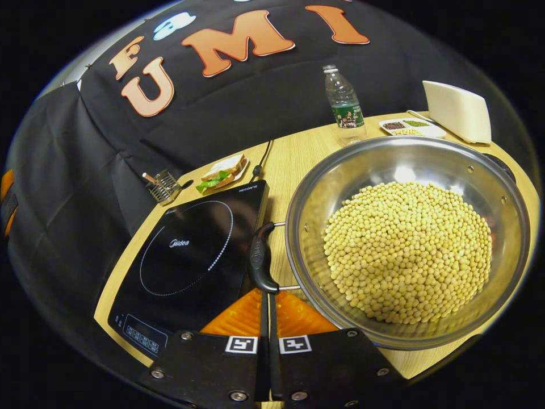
From where this photo was taken, how far away is the point at (356,246)?
(a) 0.284 m (b) 0.173 m
(b)
Quick one: depth of the point at (229,184)?
(a) 0.290 m (b) 0.188 m (c) 0.449 m (d) 0.694 m
(c)
Is the point at (352,153) nearer than 0.1 m to the camera or not?
(a) No (b) Yes
(a)
Which is closer to the camera if you compare the point at (261,279) and the point at (182,215)?
(a) the point at (182,215) (b) the point at (261,279)
(b)
What's the distance to the point at (226,243) from the camera position?
(a) 0.871 m (b) 0.421 m (c) 0.204 m
(c)
Estimate the camera's range to the point at (279,266).
(a) 0.107 m (b) 0.209 m
(b)
